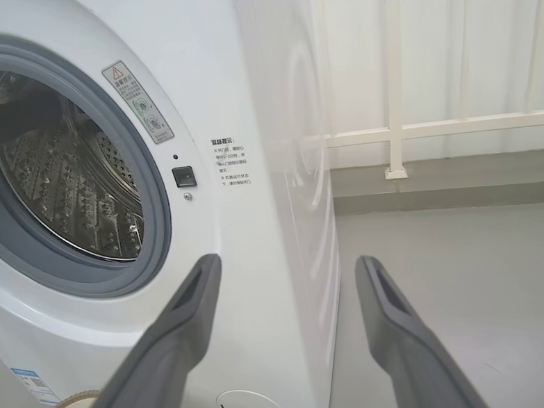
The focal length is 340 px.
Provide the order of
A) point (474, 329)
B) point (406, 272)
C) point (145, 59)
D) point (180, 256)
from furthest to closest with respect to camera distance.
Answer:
point (406, 272), point (474, 329), point (180, 256), point (145, 59)

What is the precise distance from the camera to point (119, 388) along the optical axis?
6.1 cm

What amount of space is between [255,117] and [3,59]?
0.264 meters

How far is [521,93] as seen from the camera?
979 mm

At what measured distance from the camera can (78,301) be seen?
0.497m

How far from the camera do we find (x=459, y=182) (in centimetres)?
107.1

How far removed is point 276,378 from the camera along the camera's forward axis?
450 millimetres

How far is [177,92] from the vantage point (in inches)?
11.55

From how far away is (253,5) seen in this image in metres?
0.284

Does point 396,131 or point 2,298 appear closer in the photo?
point 2,298

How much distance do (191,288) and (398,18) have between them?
1062 mm

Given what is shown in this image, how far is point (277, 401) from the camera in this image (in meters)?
0.475

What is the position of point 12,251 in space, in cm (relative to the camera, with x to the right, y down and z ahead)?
(-36.7, 6.8, 47.6)

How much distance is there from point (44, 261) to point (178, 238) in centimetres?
24.9

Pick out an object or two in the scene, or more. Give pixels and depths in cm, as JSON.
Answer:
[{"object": "white railing", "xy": [528, 117], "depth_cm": 97.2}, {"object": "low ledge", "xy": [528, 174], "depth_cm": 101.9}]

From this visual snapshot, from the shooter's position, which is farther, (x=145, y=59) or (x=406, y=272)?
(x=406, y=272)

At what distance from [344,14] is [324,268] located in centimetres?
78.5

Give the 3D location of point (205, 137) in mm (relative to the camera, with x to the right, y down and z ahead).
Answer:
(-60, -59, 307)
